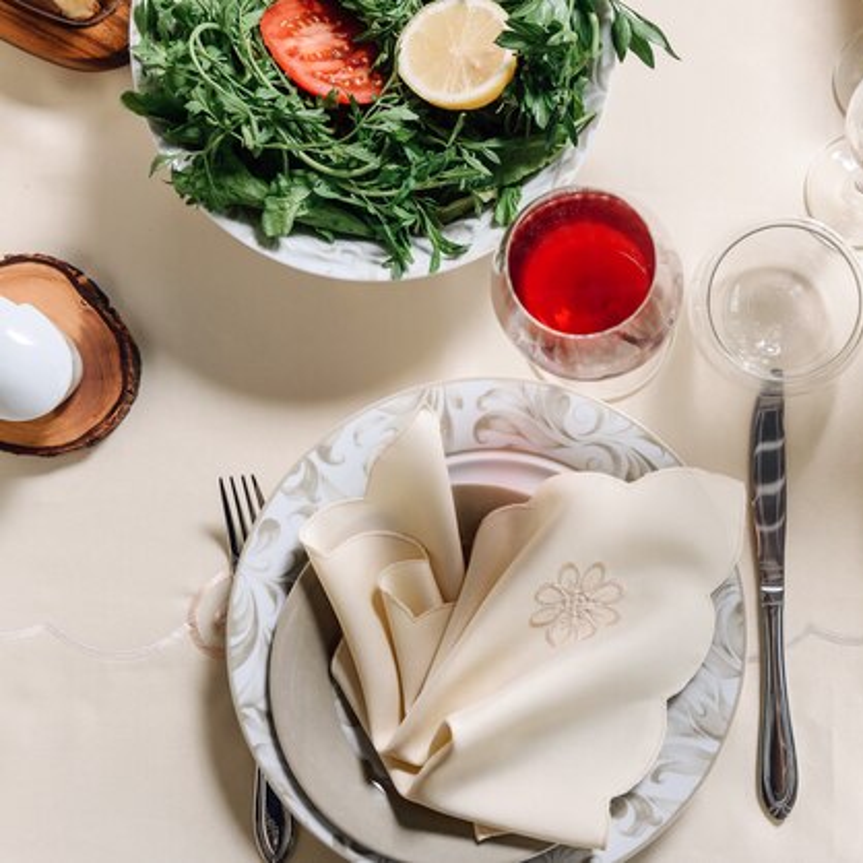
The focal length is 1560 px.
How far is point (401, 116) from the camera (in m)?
0.77
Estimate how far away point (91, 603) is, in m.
0.81
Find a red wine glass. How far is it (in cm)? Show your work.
Location: (589, 290)
Endpoints: (548, 195), (630, 393)
Span in pixels = √((630 − 548)² + (393 − 195)²) = 214 px
True span ≈ 10.7 cm
Depth = focal length × true span / span in pixels = 1560 × 10.7 / 214 = 78.0 cm
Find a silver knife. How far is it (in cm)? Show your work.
Location: (771, 601)
Endpoints: (766, 387), (779, 820)
Span in pixels = √((779 − 766)² + (820 − 387)²) = 433 px
True span ≈ 22.4 cm
Depth = focal length × true span / span in pixels = 1560 × 22.4 / 433 = 80.7 cm
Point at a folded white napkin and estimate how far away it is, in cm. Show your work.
Location: (521, 630)
Endpoints: (335, 663), (711, 601)
Span in pixels = √((711 − 335)² + (663 − 601)²) = 381 px
True span ≈ 17.9 cm
Depth = focal length × true span / span in pixels = 1560 × 17.9 / 381 = 73.3 cm
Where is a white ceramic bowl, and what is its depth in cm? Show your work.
Location: (461, 232)
Endpoints: (238, 240), (577, 170)
Span in pixels = √((577 − 238)² + (240 − 170)²) = 346 px
True span ≈ 17.1 cm
Depth = focal length × true span / span in pixels = 1560 × 17.1 / 346 = 77.1 cm
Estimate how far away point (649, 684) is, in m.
0.73
